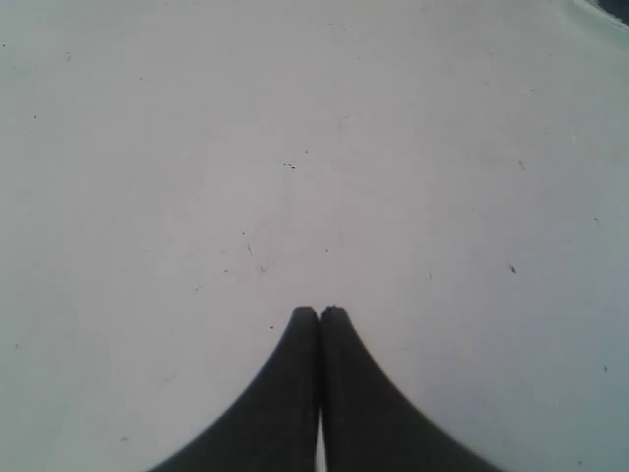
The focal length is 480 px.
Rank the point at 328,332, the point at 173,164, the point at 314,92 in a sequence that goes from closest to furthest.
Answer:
the point at 328,332 < the point at 173,164 < the point at 314,92

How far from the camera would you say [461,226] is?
0.27m

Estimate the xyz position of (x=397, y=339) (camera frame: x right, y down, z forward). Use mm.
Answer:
(39, 59, 229)

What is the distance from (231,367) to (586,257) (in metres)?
0.18

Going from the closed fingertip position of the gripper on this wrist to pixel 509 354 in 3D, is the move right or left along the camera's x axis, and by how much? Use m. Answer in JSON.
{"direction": "right", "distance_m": 0.087}

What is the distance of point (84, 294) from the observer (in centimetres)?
26.2

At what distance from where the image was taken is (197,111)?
35.5cm

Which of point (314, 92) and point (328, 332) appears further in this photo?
point (314, 92)

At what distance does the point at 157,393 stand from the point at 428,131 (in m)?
0.22

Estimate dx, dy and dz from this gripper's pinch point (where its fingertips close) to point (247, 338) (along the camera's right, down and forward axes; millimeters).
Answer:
(-34, 29, 117)

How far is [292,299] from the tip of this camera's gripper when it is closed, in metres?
0.13

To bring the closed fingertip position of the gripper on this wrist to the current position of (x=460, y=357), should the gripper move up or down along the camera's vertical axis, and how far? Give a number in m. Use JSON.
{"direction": "down", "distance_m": 0.033}

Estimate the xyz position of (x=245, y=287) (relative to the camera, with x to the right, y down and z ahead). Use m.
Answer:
(-0.036, 0.039, 0.255)

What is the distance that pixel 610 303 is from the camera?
0.23 meters

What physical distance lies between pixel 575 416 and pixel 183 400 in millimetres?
169

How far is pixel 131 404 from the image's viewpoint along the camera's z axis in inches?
8.76

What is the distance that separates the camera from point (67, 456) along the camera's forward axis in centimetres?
21.1

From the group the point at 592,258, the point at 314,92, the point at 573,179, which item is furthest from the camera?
the point at 314,92

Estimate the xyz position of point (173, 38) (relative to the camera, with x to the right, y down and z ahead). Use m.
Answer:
(-0.122, -0.152, 0.424)

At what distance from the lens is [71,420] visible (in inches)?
8.66

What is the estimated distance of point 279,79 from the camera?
1.217 ft

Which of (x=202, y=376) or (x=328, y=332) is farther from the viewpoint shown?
(x=202, y=376)

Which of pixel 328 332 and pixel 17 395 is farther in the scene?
pixel 17 395

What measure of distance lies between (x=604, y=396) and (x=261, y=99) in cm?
27.3

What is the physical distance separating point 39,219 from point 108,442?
151 millimetres

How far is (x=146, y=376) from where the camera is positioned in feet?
0.76

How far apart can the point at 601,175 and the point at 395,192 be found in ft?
0.38
